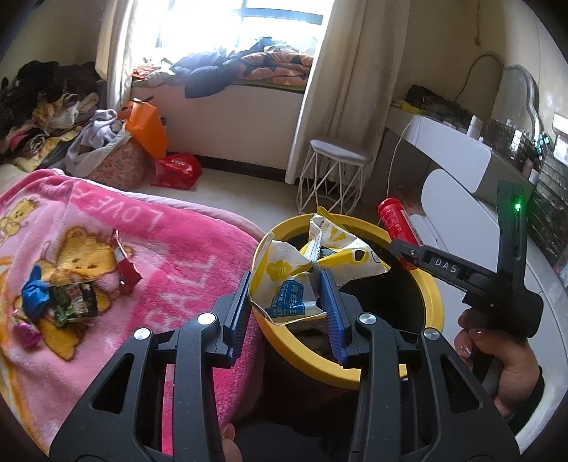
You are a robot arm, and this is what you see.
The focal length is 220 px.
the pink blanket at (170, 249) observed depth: 0.27m
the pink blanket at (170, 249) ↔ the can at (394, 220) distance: 0.29m
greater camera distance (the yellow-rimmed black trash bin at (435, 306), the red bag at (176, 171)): the red bag
